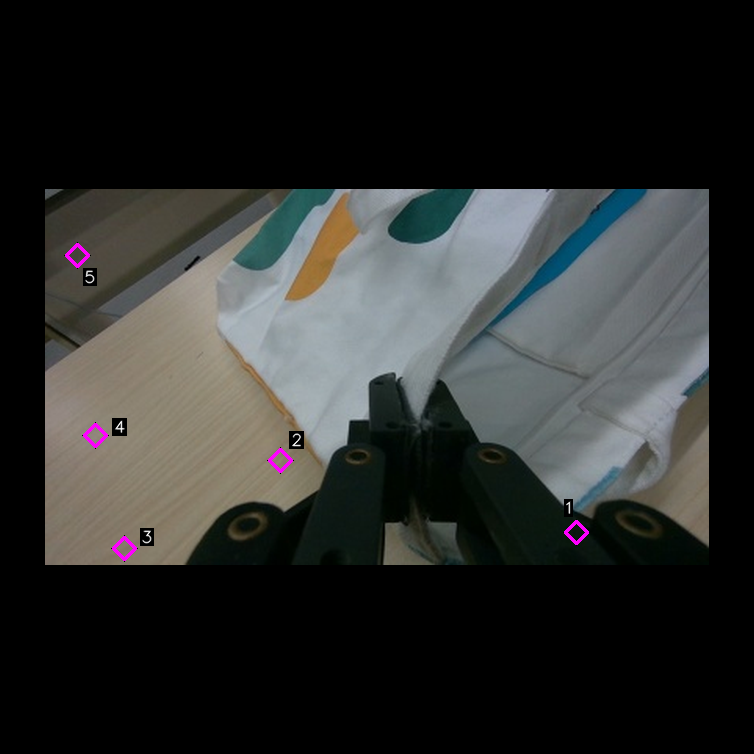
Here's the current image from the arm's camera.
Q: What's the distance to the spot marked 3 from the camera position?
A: 221 millimetres.
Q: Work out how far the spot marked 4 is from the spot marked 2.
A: 204 millimetres.
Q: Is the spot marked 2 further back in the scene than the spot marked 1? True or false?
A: True.
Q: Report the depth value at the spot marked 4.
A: 303 millimetres.
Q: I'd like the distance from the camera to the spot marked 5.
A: 1315 millimetres.
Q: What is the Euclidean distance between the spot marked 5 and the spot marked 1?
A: 1811 millimetres.
